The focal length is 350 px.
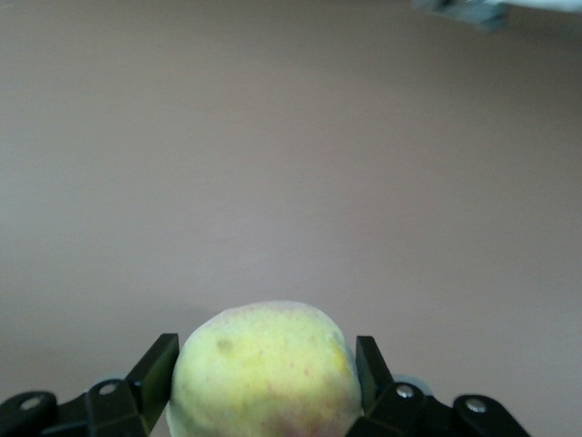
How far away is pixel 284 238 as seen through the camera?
0.864ft

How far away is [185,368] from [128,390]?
0.026 m

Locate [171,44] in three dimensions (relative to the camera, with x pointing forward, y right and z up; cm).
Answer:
(32.8, -11.5, 16.5)

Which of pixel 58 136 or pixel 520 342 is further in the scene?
pixel 58 136

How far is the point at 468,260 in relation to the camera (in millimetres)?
253

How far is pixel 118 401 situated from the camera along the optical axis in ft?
0.343

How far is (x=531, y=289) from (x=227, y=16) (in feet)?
1.143

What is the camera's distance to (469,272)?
0.821 feet

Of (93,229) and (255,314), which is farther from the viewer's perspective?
(93,229)

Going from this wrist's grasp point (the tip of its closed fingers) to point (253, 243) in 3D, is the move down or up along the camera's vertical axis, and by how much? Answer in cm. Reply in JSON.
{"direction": "up", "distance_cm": 4.2}

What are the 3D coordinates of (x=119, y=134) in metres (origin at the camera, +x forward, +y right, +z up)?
(0.298, -0.148, 0.073)

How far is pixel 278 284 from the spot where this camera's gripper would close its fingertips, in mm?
90

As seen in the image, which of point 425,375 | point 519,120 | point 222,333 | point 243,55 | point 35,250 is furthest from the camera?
point 243,55

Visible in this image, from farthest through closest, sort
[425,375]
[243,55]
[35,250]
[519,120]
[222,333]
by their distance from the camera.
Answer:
[243,55]
[519,120]
[35,250]
[425,375]
[222,333]

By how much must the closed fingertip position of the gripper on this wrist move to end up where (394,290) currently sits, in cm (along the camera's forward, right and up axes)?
(8.4, 8.2, 1.0)

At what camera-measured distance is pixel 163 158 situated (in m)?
0.288

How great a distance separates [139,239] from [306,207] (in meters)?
0.129

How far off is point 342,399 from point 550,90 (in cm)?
31.7

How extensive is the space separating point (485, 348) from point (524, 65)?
246 millimetres

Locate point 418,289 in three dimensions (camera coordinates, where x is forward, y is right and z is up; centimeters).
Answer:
(24.8, 8.8, -4.9)

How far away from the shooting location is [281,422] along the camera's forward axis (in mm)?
124

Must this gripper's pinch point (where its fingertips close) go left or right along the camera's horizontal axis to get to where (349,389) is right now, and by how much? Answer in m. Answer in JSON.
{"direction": "right", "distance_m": 0.032}

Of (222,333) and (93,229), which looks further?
(93,229)

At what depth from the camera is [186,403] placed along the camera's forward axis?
0.130m

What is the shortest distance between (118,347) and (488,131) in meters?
0.327

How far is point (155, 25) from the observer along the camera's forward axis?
337mm

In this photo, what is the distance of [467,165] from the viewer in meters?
0.278
